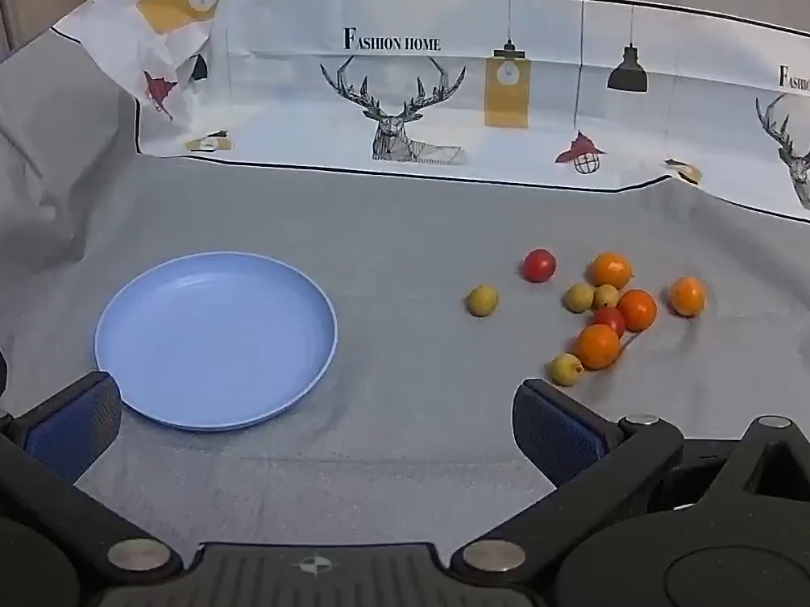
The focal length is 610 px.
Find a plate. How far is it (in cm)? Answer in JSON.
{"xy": [209, 343], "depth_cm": 48.9}
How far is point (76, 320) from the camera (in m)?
0.513
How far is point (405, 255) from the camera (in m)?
0.586
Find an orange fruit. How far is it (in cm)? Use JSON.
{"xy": [638, 310], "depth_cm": 48.2}
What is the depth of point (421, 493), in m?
0.379
